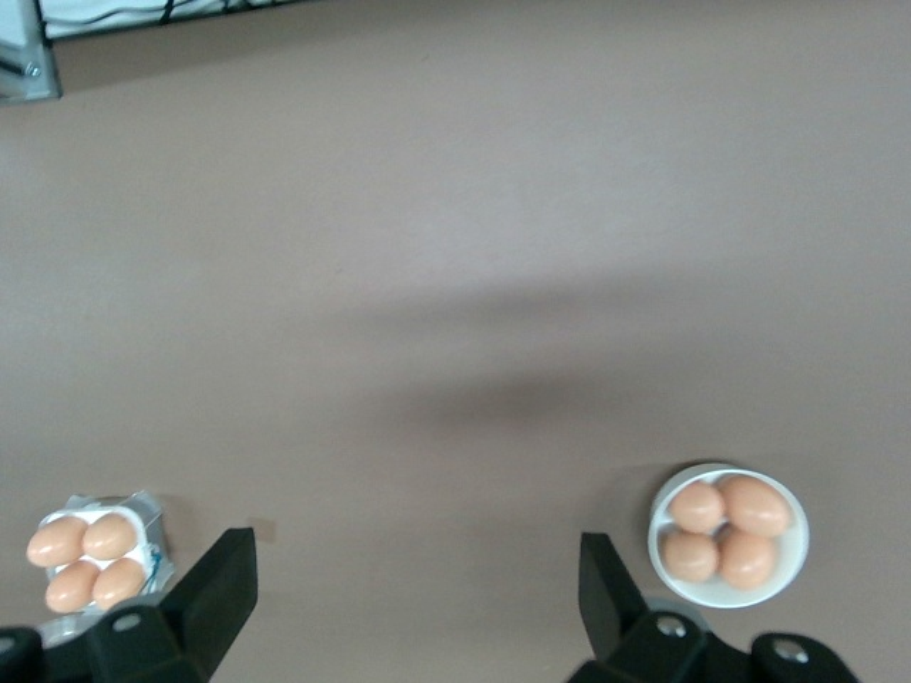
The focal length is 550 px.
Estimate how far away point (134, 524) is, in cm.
50.3
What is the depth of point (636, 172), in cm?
44.8
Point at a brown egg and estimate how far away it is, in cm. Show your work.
Location: (54, 544)
Endpoints: (53, 522), (62, 563)
Span in the image = √((62 − 53)² + (563 − 522)²) = 42 px
Actual span ≈ 3.8 cm
Depth = focal length × actual span ÷ span in the image = 550 × 3.8 ÷ 42 = 49.8 cm
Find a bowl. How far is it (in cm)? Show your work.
Location: (713, 594)
Endpoints: (651, 524), (808, 550)
Span in the image = √((808 − 651)² + (550 − 524)²) = 159 px
Actual span ≈ 12.3 cm
Depth = focal length × actual span ÷ span in the image = 550 × 12.3 ÷ 159 = 42.5 cm
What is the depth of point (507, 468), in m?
0.496
